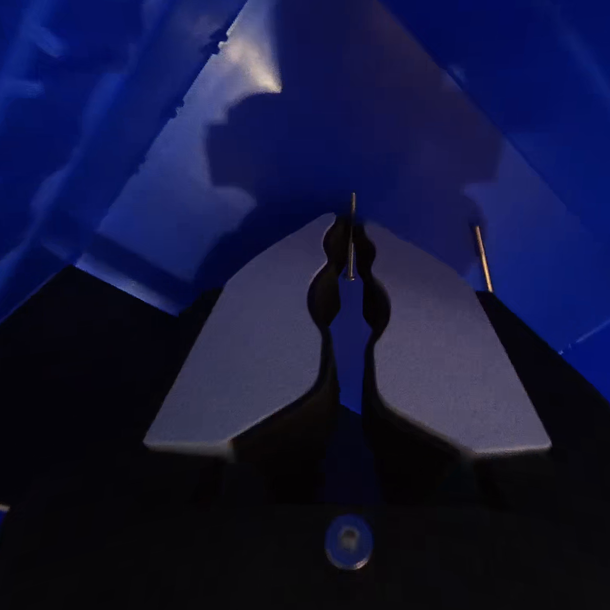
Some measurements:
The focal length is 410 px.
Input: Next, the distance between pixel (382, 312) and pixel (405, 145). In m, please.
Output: Measured in 3D, the distance from pixel (382, 312) to pixel (405, 145) is 0.064 metres.
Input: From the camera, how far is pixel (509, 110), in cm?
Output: The estimated depth of pixel (509, 110) from the camera is 9.5 centimetres.
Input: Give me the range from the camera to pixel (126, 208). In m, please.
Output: Along the camera's viewing axis, pixel (126, 208) is 0.144 metres out.
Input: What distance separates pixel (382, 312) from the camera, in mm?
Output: Pixel (382, 312) lies at roughly 92 millimetres from the camera.
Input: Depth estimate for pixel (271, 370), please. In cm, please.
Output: The estimated depth of pixel (271, 370) from the camera is 7.8 centimetres.
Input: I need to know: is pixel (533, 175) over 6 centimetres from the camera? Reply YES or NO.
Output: YES
